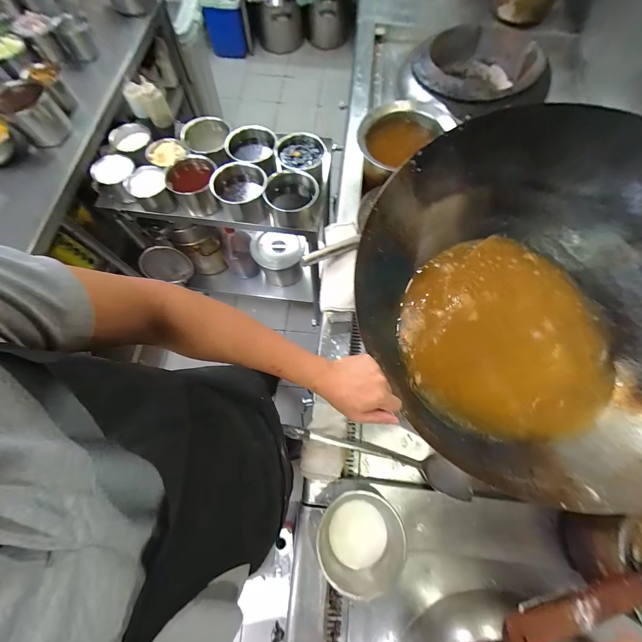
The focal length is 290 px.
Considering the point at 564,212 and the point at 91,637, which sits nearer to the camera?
the point at 91,637

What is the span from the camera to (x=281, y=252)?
127.3 cm

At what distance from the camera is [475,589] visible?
2.011ft

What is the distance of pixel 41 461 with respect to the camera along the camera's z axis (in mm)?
168

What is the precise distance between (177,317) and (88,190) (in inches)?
41.06

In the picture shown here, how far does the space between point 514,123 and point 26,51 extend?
58.35 inches

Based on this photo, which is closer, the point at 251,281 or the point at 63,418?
the point at 63,418

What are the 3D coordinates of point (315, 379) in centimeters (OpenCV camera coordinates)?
(-0.8, 9.0, 44.2)

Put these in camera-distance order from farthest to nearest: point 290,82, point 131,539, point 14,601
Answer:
point 290,82 → point 131,539 → point 14,601

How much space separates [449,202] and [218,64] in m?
2.44

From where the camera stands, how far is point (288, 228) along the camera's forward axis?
87.3 cm

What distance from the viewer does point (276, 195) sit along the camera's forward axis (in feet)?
3.02

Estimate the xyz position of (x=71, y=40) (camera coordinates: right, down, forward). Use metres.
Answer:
(-0.847, -0.950, 0.978)

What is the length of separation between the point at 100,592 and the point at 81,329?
19.7cm

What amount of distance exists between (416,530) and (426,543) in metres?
0.03

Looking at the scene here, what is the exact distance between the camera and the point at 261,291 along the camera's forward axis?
1389 millimetres

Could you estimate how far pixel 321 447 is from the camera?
0.67 meters

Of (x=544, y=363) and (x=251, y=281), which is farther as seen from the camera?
(x=251, y=281)

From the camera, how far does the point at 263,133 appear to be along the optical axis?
0.90 m

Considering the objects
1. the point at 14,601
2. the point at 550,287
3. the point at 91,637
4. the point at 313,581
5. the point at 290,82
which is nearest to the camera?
the point at 14,601

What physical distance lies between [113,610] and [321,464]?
531 mm

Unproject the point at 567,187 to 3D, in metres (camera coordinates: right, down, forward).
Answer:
(0.508, -0.275, 0.595)

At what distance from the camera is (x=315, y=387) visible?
446 mm
